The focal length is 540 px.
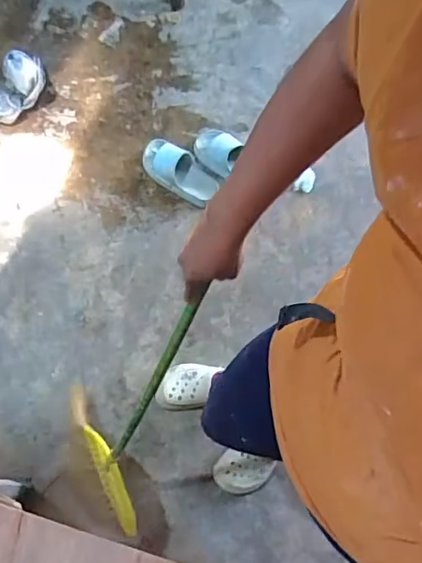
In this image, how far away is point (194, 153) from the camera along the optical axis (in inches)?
61.74

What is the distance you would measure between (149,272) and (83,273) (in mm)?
185

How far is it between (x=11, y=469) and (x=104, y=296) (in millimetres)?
505

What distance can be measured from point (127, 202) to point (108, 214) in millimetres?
69

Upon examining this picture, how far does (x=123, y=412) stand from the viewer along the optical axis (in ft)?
4.530

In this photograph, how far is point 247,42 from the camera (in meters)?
1.732

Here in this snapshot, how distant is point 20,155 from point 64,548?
124.6 centimetres

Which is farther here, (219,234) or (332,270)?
(332,270)

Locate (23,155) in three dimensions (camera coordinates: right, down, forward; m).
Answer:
(-0.559, -0.370, 1.541)

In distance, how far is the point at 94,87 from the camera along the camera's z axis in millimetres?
1657

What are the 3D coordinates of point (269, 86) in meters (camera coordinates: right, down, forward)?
(0.171, -0.610, 1.733)

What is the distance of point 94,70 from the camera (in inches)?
66.21

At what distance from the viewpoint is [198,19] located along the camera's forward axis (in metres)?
1.773

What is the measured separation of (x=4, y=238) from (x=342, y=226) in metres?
0.955

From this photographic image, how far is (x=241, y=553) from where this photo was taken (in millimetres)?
1286

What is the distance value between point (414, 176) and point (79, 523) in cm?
123.0

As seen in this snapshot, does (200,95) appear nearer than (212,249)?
No

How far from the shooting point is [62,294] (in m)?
1.421

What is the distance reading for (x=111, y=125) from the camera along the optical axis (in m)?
1.623

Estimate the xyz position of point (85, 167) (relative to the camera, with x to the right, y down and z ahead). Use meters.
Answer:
(-0.377, -0.335, 1.564)
